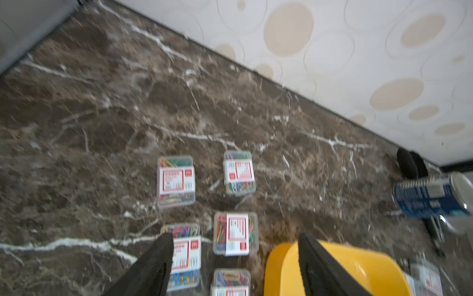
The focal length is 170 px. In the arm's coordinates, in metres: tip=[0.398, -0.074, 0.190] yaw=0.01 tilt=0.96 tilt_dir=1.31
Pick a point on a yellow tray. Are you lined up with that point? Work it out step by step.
Yellow tray: pixel (372, 267)
Going straight down, the gripper lands at: (194, 235)
Offset right in the image ~ 0.328 m
Offset up in the image ~ -0.054 m
Image right, in the arm's axes = (cos(yaw), sin(yaw)) = (cos(0.01), sin(0.01)) = (1.000, 0.010)
Image up, in the arm's axes = (-sin(yaw), cos(yaw)) = (-0.010, 1.000)
Move = offset right * image right + offset up * image up = 0.328 * (1.000, 0.010) + (-0.054) * (-0.010, 1.000) = (0.329, -0.051) m
Goal = tip + move = (0.398, -0.074) + (0.329, -0.051) = (0.727, -0.125) m
Length of the move = sqrt(0.329**2 + (-0.051)**2) = 0.333 m
Lined up (within 0.02 m)? 0.333 >= 0.02, so no
